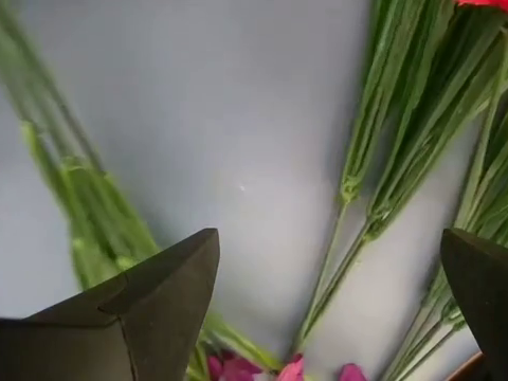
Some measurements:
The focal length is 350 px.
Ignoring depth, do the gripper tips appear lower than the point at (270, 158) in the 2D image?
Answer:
Yes.
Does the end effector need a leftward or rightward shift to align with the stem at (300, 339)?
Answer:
Left.
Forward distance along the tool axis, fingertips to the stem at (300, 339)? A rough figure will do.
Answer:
43 mm.
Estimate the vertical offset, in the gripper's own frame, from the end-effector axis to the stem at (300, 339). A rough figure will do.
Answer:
80 mm down.
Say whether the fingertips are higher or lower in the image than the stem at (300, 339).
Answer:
Higher.
